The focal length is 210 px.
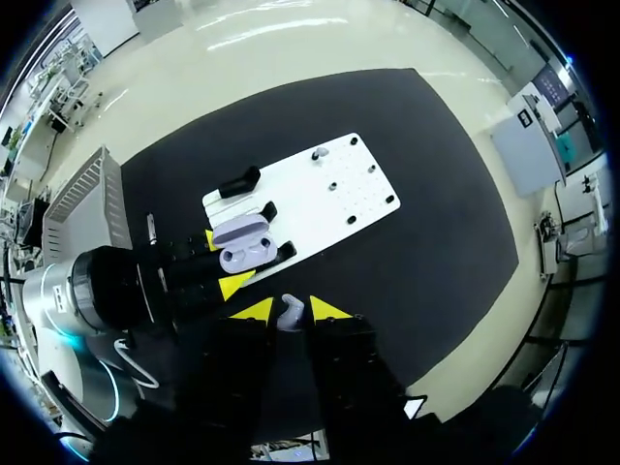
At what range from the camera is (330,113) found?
35.9cm

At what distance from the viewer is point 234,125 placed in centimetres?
34.5

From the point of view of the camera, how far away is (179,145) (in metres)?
0.33

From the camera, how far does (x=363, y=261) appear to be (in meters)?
0.31

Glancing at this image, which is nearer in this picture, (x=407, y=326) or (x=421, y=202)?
(x=407, y=326)

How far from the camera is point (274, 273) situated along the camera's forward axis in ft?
0.97

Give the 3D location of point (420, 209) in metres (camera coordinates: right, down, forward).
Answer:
(0.225, -0.030, 0.329)

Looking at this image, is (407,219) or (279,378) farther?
(407,219)

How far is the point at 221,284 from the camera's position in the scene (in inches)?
6.53

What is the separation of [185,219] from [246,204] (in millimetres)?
110

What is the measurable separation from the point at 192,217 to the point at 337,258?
242 millimetres

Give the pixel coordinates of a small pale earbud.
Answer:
(291, 316)

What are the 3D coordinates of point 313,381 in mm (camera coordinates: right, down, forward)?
(24, 253, 264)

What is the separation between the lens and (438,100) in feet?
1.32

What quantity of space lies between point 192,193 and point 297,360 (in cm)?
32.5

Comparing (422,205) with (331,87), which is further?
(331,87)

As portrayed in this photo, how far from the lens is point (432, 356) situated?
0.910ft

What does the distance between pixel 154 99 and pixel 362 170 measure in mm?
554
